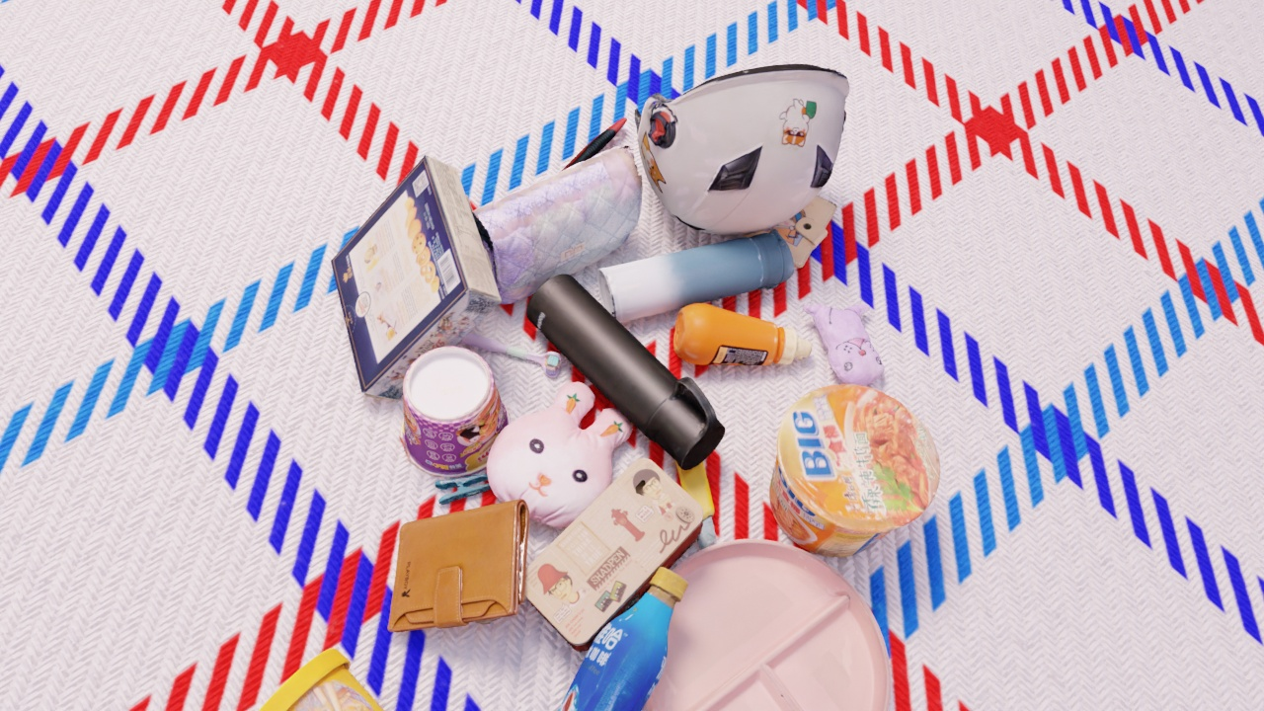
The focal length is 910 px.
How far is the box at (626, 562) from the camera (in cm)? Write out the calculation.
Edge pixels: (546, 619), (704, 462)
Physical size across the view ≈ 20.6 cm
Apparent size = √((704 − 546)² + (619 − 462)²) = 223 px
Depth = focal length × physical size ÷ apparent size = 910 × 20.6 ÷ 223 = 84.1 cm
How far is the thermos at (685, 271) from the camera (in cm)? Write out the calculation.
Edge pixels: (608, 296), (791, 251)
Physical size across the view ≈ 21.0 cm
Apparent size = √((791 − 608)² + (296 − 251)²) = 188 px
Depth = focal length × physical size ÷ apparent size = 910 × 21.0 ÷ 188 = 101.6 cm
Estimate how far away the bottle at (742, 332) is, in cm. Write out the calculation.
Edge pixels: (673, 344), (811, 344)
Physical size across the view ≈ 15.0 cm
Apparent size = 811 − 673 = 138 px
Depth = focal length × physical size ÷ apparent size = 910 × 15.0 ÷ 138 = 98.9 cm
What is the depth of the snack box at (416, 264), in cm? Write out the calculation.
Edge pixels: (435, 159), (370, 395)
Physical size across the view ≈ 25.0 cm
Apparent size = √((435 − 370)² + (395 − 159)²) = 245 px
Depth = focal length × physical size ÷ apparent size = 910 × 25.0 ÷ 245 = 92.9 cm
